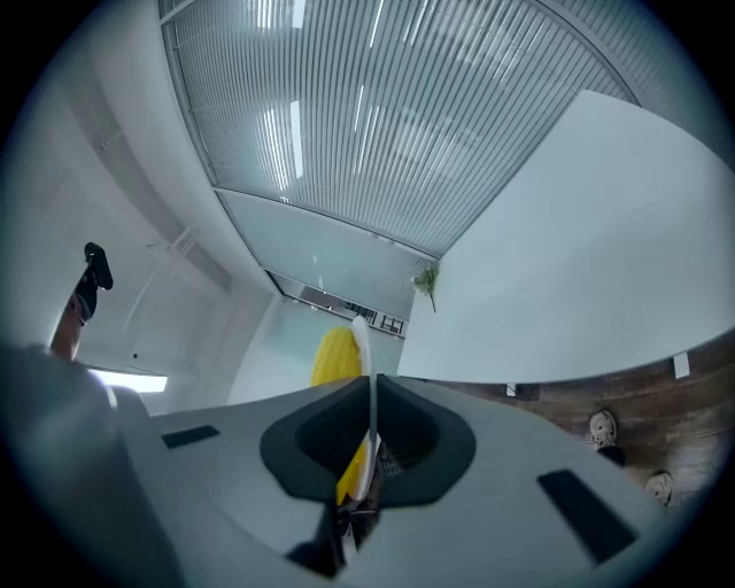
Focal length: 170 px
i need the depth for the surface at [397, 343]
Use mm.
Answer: 2794 mm.
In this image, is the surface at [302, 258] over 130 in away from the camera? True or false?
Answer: False.
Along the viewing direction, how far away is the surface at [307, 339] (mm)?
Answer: 2660 mm.
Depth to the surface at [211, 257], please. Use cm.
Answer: 225.7 cm.
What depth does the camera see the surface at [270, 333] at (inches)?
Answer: 103.7 in.
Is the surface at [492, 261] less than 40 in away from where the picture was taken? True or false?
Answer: True.
